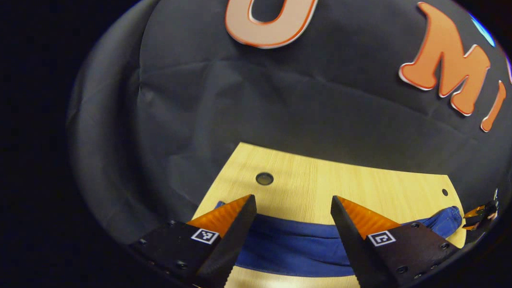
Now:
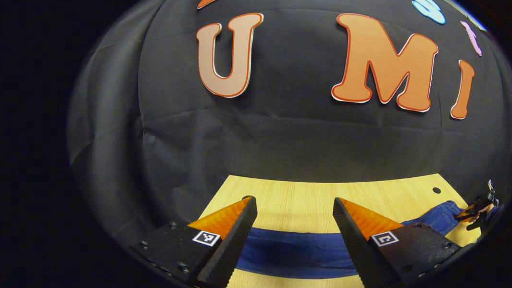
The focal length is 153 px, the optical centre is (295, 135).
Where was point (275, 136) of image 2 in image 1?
[315, 105]
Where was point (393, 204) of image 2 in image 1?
[410, 199]
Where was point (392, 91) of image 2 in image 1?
[451, 87]
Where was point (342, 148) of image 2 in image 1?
[384, 132]
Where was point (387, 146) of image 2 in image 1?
[423, 139]
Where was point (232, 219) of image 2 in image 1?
on the gripper
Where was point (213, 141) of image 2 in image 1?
[228, 101]
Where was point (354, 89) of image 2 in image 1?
[421, 74]
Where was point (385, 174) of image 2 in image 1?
[408, 166]
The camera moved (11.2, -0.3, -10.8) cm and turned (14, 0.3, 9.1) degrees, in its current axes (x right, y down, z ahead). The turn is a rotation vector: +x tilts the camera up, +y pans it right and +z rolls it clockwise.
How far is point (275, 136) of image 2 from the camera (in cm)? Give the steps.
Match in image 1: (315, 105)
Lens distortion: too large to triangulate
Depth ≈ 51.9 cm
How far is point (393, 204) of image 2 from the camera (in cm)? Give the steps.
Match in image 1: (410, 199)
Lens distortion: too large to triangulate
Depth ≈ 48.7 cm
